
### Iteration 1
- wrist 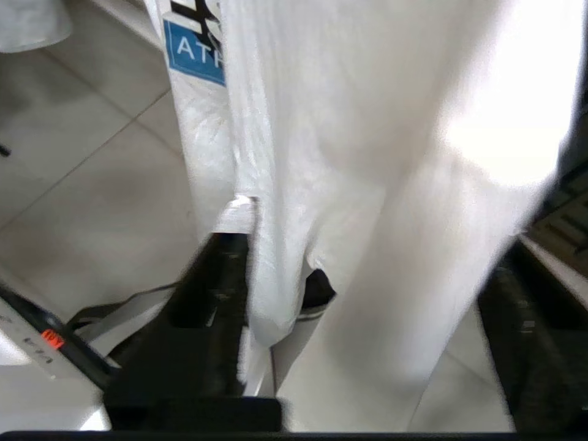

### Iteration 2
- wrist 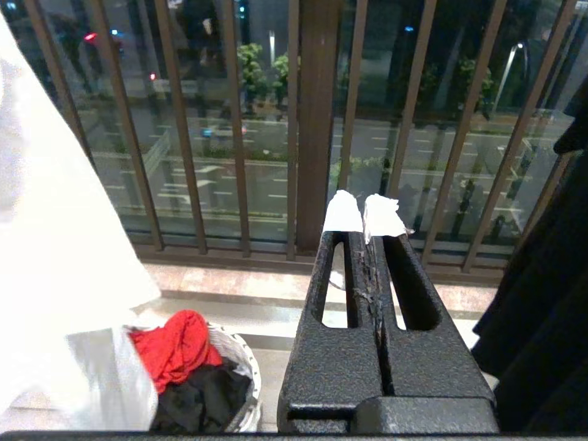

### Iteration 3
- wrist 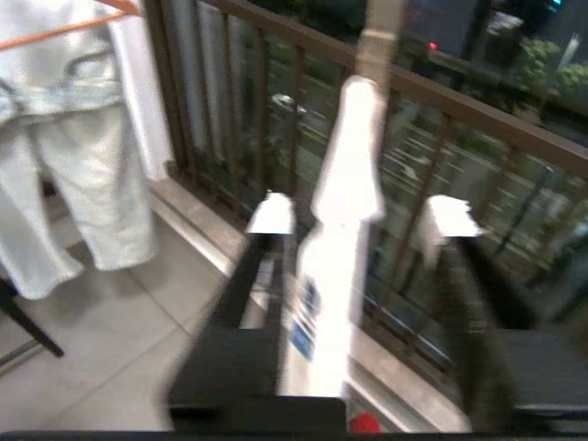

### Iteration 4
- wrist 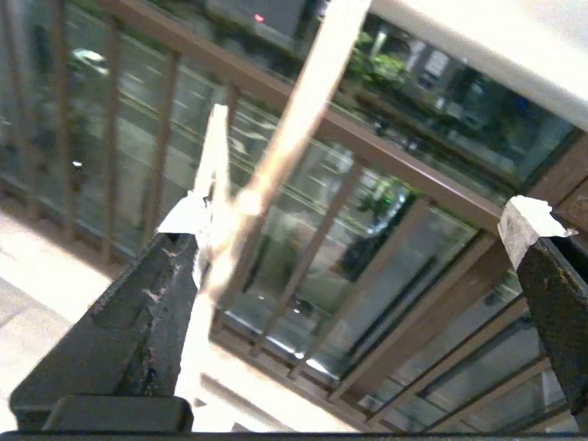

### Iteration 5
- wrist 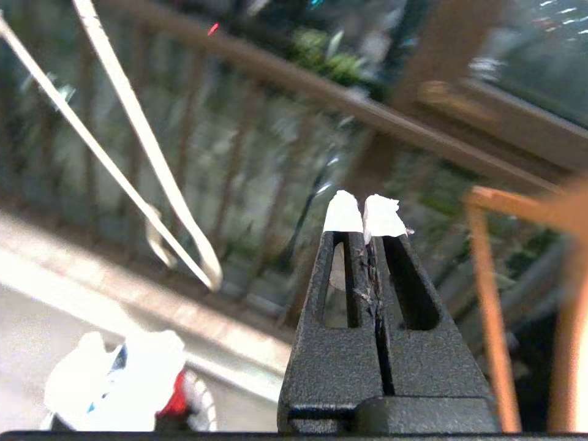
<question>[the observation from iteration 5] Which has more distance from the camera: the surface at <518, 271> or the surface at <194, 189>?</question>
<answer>The surface at <194, 189>.</answer>
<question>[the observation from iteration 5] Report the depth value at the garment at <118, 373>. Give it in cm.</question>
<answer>90.2 centimeters.</answer>
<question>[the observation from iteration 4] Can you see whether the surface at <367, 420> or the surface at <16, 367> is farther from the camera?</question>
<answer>The surface at <16, 367>.</answer>
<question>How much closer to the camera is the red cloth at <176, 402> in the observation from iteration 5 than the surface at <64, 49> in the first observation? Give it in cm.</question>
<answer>50.3 centimeters.</answer>
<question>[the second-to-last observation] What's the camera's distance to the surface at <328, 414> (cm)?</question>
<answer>103.6 centimeters.</answer>
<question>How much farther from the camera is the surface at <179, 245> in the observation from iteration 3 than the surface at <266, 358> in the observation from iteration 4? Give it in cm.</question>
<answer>66.0 centimeters.</answer>
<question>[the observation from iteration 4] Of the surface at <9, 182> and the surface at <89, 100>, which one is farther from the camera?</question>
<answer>The surface at <9, 182>.</answer>
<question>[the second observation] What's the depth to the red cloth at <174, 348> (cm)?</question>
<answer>86.6 centimeters.</answer>
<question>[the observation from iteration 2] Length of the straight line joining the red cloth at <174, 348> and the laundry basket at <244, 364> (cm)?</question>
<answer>15.7 centimeters.</answer>
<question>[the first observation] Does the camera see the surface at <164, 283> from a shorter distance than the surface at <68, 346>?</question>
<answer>No.</answer>
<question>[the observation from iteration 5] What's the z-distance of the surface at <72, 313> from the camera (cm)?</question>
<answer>137.3 centimeters.</answer>
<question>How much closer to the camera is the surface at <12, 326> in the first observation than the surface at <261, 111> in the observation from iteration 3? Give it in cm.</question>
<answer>69.9 centimeters.</answer>
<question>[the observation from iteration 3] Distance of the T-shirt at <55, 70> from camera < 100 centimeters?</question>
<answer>Yes.</answer>
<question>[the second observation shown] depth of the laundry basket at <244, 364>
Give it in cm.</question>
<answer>83.5 centimeters.</answer>
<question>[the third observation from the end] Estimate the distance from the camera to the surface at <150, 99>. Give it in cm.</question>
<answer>146.0 centimeters.</answer>
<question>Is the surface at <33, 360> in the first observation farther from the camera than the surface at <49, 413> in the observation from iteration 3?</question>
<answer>No.</answer>
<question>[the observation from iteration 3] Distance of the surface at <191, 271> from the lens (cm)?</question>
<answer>164.6 centimeters.</answer>
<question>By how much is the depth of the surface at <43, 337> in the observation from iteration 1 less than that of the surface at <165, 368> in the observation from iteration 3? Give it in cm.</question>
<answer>99.7 centimeters.</answer>
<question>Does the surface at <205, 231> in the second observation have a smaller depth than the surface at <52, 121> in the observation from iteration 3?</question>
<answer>No.</answer>
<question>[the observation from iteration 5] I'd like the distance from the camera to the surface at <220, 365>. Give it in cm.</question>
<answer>127.2 centimeters.</answer>
